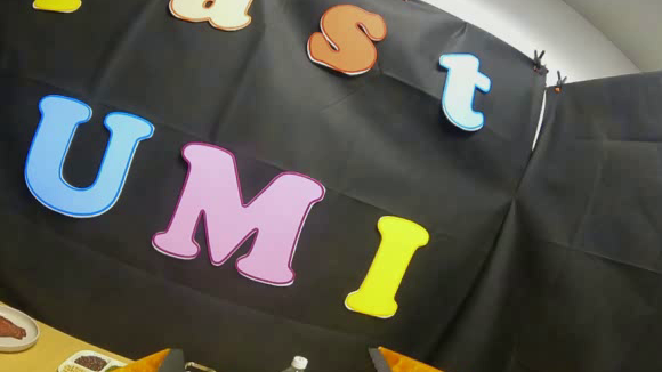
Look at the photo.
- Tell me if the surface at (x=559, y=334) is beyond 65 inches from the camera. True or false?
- false
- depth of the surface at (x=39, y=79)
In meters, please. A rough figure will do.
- 0.71 meters
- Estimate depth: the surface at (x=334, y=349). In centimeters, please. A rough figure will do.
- 87 centimeters
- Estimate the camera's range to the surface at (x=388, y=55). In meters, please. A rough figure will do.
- 0.95 meters
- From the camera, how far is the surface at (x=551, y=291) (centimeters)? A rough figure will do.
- 83 centimeters
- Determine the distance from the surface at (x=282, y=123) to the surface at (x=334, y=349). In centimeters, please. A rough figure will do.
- 66 centimeters
